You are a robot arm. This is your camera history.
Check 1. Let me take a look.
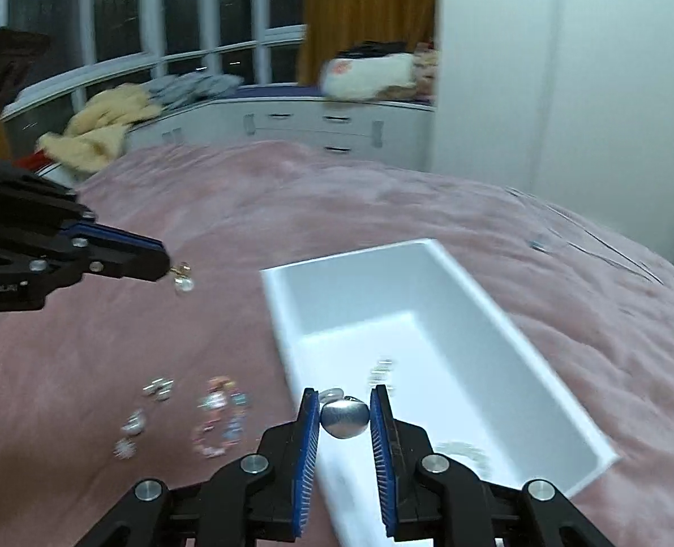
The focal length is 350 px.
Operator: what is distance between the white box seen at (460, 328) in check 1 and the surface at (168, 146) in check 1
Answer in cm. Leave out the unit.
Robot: 111
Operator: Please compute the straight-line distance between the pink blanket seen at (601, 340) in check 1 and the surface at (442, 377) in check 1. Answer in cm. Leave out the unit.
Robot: 23
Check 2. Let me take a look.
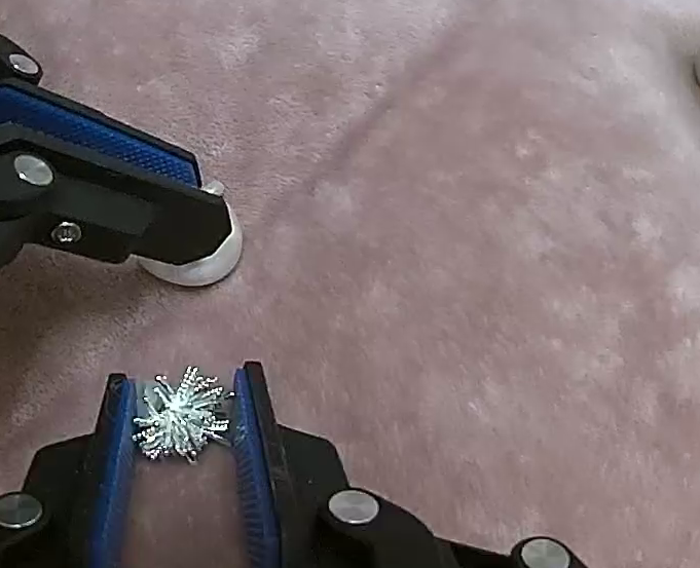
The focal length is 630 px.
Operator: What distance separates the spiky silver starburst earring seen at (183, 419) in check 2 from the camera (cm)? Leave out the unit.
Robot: 12
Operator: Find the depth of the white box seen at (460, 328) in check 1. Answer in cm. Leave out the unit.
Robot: 32
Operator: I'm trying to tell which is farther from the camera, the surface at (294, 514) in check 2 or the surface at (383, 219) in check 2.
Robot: surface at (383, 219) in check 2
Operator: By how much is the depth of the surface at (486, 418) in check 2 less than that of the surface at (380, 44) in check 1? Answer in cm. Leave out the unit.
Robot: 129
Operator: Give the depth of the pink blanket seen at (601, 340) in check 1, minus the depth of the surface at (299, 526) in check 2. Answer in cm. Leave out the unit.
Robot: 26
